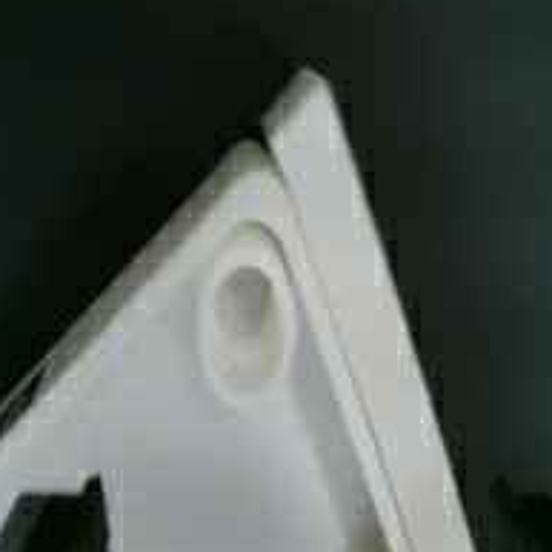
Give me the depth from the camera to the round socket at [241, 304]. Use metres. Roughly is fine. ~0.17 metres
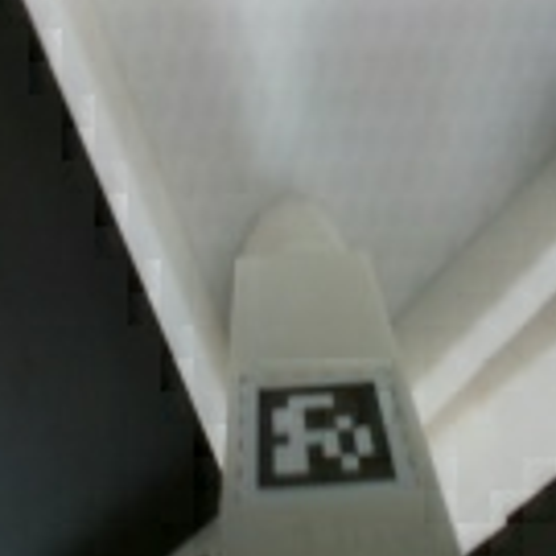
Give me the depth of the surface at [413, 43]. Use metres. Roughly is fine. ~0.17 metres
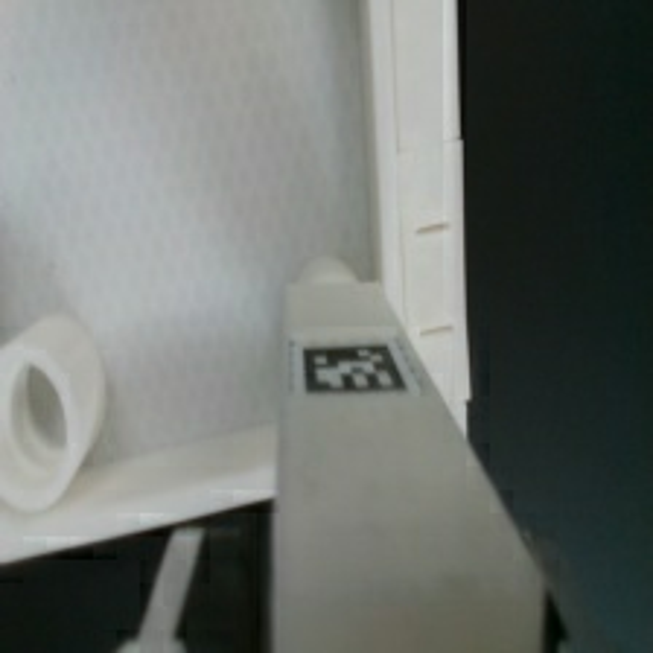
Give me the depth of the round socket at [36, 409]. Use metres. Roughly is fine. ~0.17 metres
